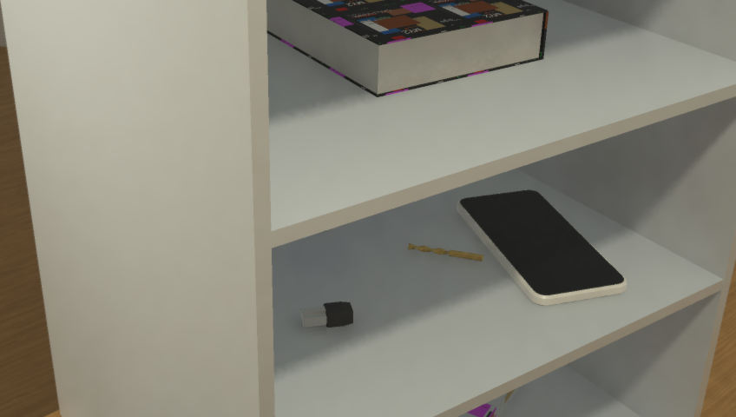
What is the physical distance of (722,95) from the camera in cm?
63.3

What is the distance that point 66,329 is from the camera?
0.747 metres

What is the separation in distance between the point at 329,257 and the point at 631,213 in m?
0.232

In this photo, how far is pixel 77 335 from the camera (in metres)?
0.727

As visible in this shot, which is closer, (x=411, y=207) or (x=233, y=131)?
(x=233, y=131)

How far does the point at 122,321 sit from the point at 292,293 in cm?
11.7

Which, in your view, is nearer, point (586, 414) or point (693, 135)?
point (693, 135)

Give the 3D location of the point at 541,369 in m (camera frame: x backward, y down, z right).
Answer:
(-0.634, 0.098, 0.106)

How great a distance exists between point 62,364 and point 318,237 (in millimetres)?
217

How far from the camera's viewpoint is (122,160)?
0.563 metres

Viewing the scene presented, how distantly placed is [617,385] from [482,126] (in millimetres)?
361

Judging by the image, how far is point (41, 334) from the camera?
2232 millimetres

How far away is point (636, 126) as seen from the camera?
1.945 ft

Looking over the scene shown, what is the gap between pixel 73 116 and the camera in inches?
24.07

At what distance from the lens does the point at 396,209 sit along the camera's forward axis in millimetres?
805

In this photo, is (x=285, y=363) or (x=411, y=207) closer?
(x=285, y=363)

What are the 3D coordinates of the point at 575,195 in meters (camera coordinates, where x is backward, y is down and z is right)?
(-0.826, -0.010, 0.165)

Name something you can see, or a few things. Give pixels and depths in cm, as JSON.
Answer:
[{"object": "phone", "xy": [540, 248], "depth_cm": 74.2}]
